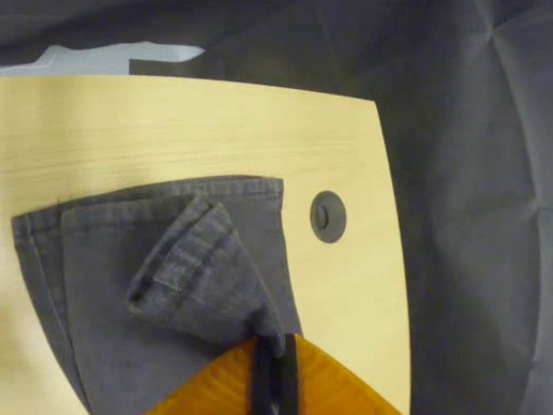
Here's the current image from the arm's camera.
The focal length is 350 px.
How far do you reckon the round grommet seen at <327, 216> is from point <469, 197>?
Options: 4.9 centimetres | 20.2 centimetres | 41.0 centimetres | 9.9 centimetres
41.0 centimetres
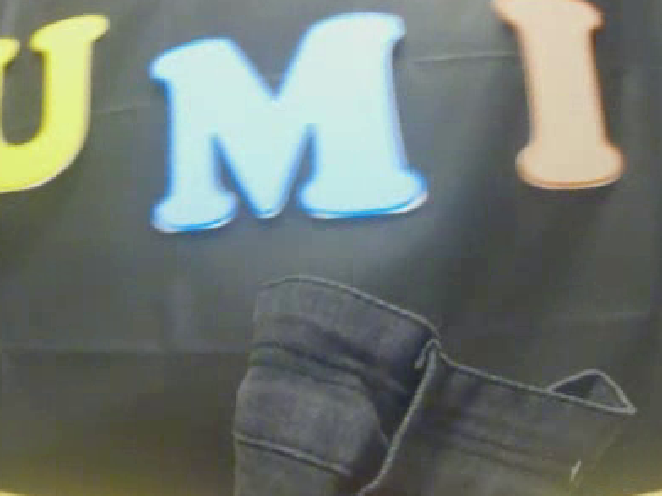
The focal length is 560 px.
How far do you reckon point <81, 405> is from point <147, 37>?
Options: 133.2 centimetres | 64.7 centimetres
64.7 centimetres
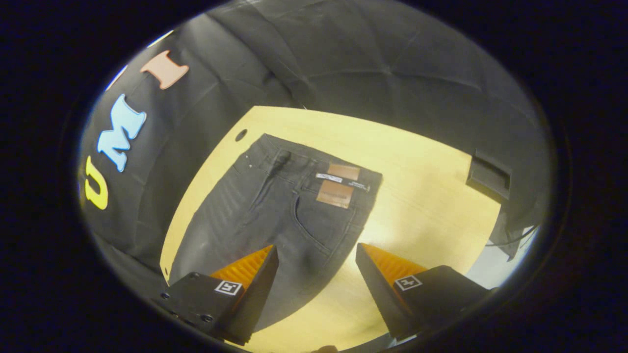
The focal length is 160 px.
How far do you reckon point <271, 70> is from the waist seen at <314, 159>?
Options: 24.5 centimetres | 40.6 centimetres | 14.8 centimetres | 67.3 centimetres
67.3 centimetres
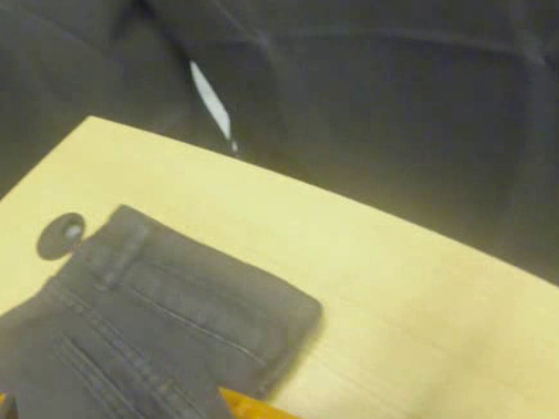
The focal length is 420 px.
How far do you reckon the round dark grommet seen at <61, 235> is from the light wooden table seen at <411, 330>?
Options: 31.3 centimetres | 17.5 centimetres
31.3 centimetres
